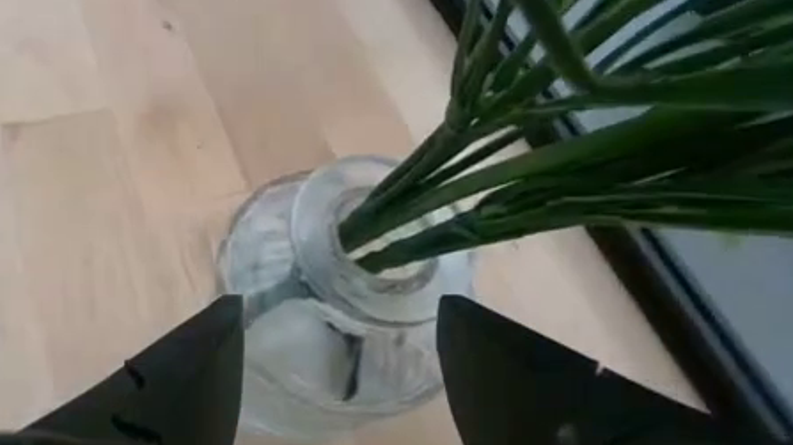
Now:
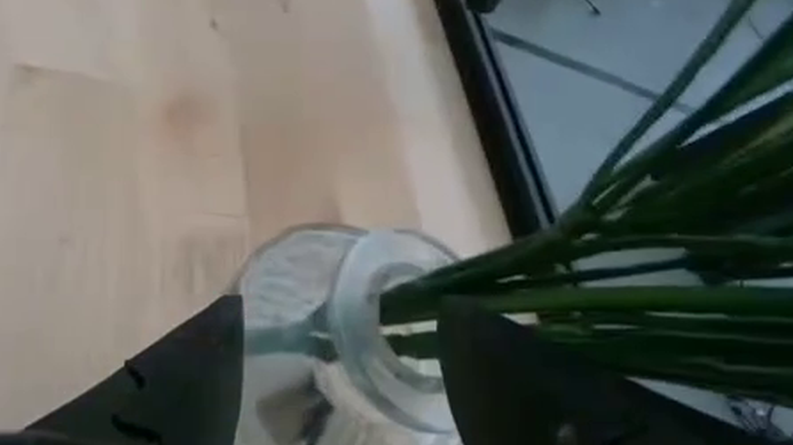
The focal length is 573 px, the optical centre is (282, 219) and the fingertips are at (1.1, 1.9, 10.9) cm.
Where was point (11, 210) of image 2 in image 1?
[35, 250]
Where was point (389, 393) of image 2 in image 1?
[374, 311]
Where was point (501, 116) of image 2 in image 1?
[462, 1]
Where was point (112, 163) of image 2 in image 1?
[110, 182]
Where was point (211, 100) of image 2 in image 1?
[184, 94]
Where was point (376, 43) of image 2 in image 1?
out of view
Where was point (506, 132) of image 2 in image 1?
[475, 18]
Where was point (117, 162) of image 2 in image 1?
[114, 179]
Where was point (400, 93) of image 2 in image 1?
[362, 21]
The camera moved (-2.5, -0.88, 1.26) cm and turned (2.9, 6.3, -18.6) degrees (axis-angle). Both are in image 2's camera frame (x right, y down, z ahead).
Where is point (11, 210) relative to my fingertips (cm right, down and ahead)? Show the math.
Match in image 1: (35, 250)
Lens distortion: small
Corrected for the turn = (35, 250) rotated by (-2.9, -6.3, 18.6) degrees = (-44, 186)
Disparity in x = -44 - 11 = -55 px
Pixels from centre = -44 - 282 = -326 px
Depth = (focal length * move right - pixels from centre * move ahead) / disparity = (573 * (-2.5) - (-326) * 1.26) / (-55) = (-1432.5 - (-410.76)) / (-55) = -1021.74 / (-55) = 18.6 cm
Right of the camera = (x - centre x) * depth / focal length = (11 - 282) * 18.6 / 573 = -8.8 cm
Down from the camera = (y - centre y) * depth / focal length = (210 - 219) * 18.6 / 573 = -0.3 cm
From the fingertips = (right, down, depth) - fingertips = (-8.8, -0.3, 18.6) - (1.1, 1.9, 10.9) = (-9.9, -2.2, 7.7) cm
Between the fingers? no
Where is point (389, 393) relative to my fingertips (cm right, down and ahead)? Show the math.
Match in image 1: (374, 311)
Lens distortion: small
Corrected for the turn = (374, 311) rotated by (-2.9, -6.3, 18.6) degrees = (273, 354)
Disparity in x = 273 - 389 = -116 px
Pixels from centre = 273 - 282 = -9 px
Depth = (focal length * move right - pixels from centre * move ahead) / disparity = (573 * (-2.5) - (-9) * 1.26) / (-116) = (-1432.5 - (-11.34)) / (-116) = -1421.16 / (-116) = 12.3 cm
Right of the camera = (x - centre x) * depth / focal length = (389 - 282) * 12.3 / 573 = 2.3 cm
Down from the camera = (y - centre y) * depth / focal length = (393 - 219) * 12.3 / 573 = 3.7 cm
From the fingertips = (right, down, depth) - fingertips = (2.3, 3.7, 12.3) - (1.1, 1.9, 10.9) = (1.2, 1.8, 1.4) cm
Between the fingers? no
